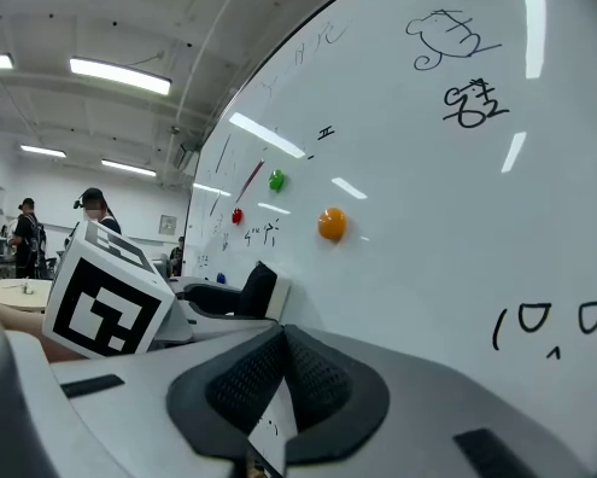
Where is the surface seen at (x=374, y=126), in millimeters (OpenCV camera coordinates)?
(74, -107, 152)

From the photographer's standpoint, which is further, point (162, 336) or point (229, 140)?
point (229, 140)

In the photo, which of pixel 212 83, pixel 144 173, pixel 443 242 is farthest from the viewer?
pixel 144 173

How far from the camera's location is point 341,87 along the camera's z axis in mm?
185

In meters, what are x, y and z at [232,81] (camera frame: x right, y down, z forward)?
(-0.879, -2.183, 1.937)

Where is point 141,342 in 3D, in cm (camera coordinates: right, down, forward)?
(-9.3, 6.3, 7.8)

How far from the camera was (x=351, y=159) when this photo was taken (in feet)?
0.55

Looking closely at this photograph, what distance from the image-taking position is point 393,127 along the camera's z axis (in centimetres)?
13.7

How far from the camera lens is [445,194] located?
10.7cm

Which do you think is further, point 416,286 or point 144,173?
point 144,173

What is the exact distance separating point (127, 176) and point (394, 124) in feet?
19.34

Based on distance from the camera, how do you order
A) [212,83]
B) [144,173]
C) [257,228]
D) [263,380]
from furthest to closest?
[144,173], [212,83], [257,228], [263,380]

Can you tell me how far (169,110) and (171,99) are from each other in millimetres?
259

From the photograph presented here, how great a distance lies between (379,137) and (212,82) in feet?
10.26

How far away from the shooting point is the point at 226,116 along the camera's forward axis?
562 millimetres

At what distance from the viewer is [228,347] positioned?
7.6cm

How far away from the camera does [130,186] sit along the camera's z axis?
3.59m

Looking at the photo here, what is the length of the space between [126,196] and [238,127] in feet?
17.68

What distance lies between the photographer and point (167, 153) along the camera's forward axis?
322.1 centimetres

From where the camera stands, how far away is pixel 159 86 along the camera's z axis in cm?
130.3

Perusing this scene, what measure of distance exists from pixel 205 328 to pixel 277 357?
2.58 inches

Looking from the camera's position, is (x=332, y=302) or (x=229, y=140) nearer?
(x=332, y=302)

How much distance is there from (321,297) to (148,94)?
3674 millimetres
